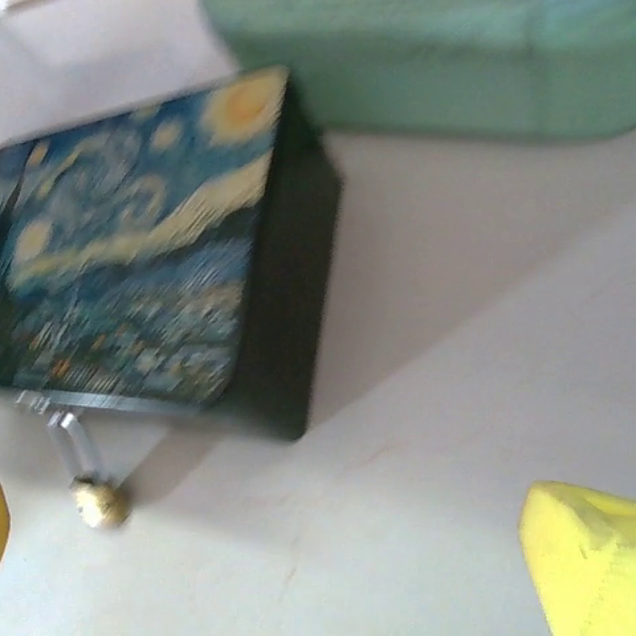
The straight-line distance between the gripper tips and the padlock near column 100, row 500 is 22.9 centimetres.
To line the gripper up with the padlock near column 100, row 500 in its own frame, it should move 9.2 centimetres left and 15.1 centimetres down.
